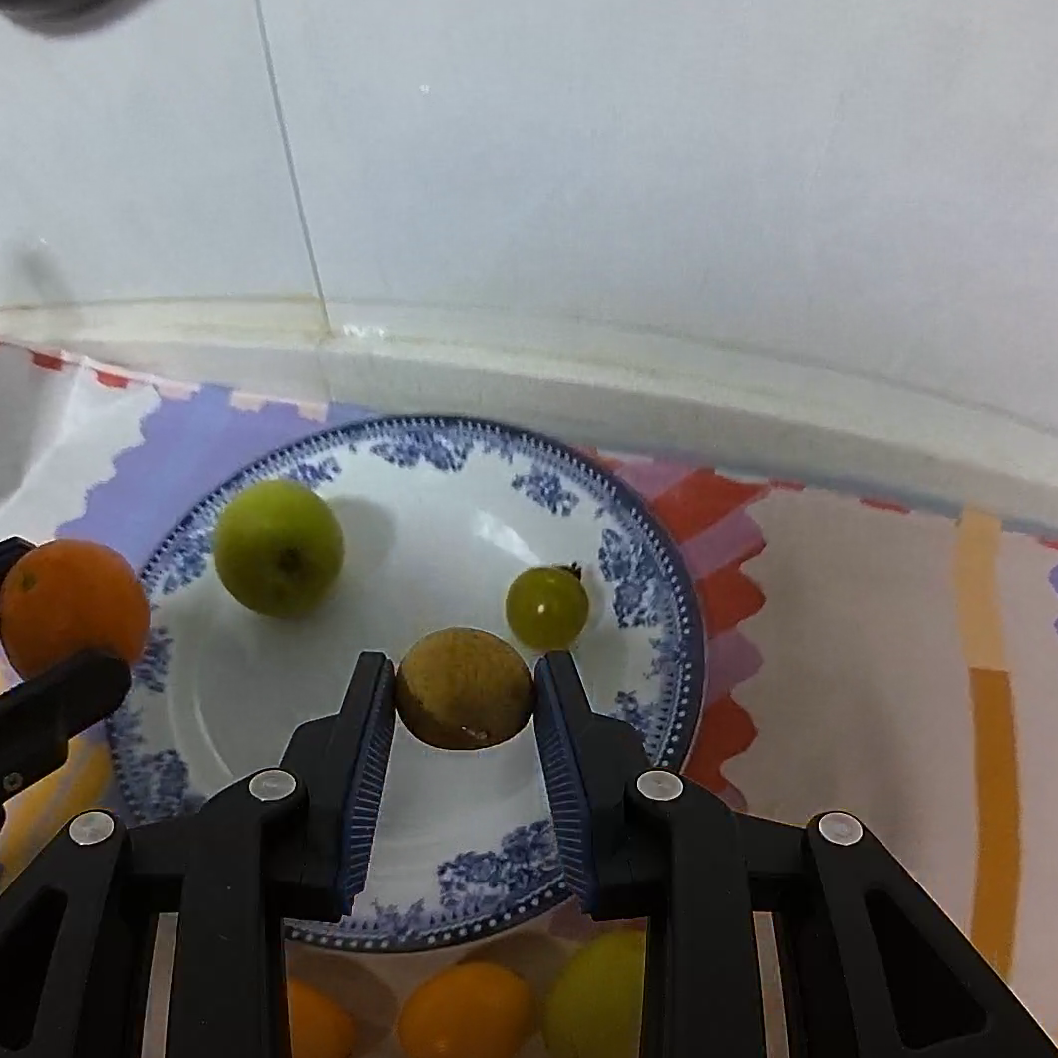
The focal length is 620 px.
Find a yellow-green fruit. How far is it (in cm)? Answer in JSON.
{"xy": [463, 688], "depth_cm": 11.4}
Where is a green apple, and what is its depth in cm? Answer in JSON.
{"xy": [280, 539], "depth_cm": 20.4}
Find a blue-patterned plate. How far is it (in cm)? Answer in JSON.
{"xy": [446, 508], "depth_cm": 25.6}
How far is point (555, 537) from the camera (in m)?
0.236
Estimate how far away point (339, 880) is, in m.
0.068
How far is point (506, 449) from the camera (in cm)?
26.4
